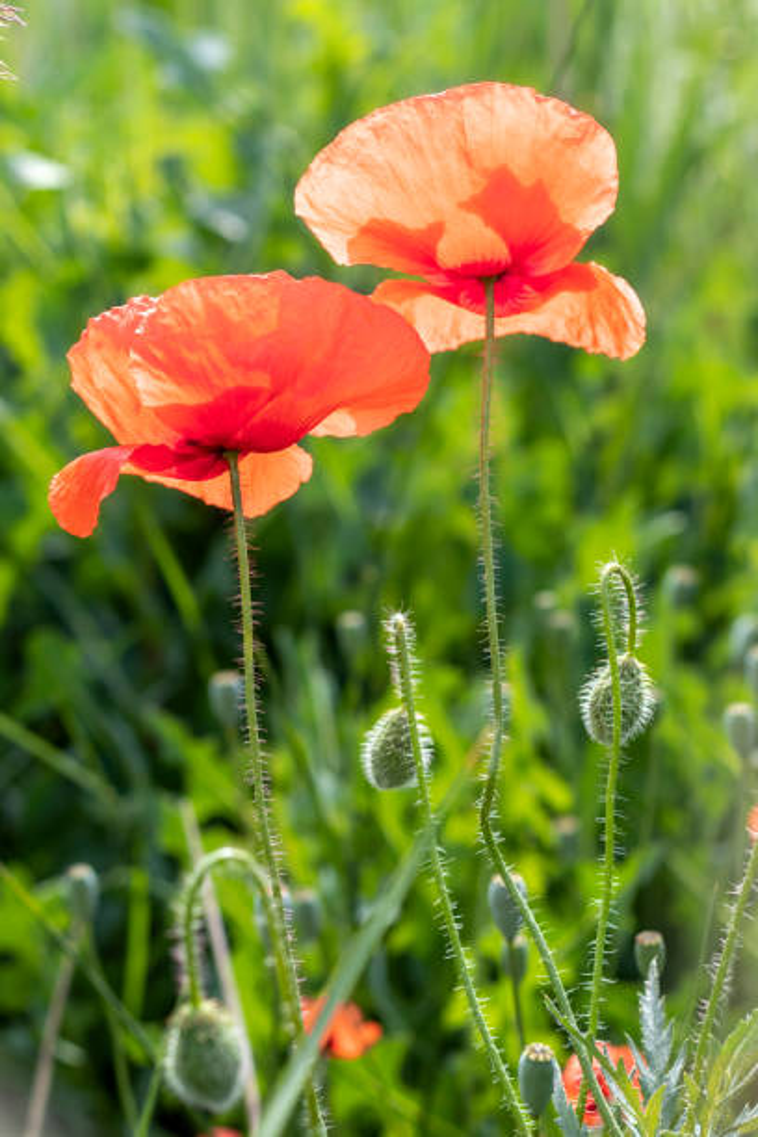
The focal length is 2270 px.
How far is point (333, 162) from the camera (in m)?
0.406
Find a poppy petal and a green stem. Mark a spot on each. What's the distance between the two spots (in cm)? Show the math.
Poppy petal: at (463, 182), depth: about 40.8 cm
Green stem: at (610, 794), depth: about 41.7 cm
Gap in the image plane: about 11.4 cm
Depth gap = 41.7 - 40.8 = 0.9 cm
Total distance = sqrt(gap in the image plane^2 + depth gap^2) = sqrt(11.4^2 + 0.9^2) = 11.4 cm
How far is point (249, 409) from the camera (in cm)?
40.3
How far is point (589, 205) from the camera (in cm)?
41.2
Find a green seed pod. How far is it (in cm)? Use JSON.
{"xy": [205, 1058], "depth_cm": 45.4}
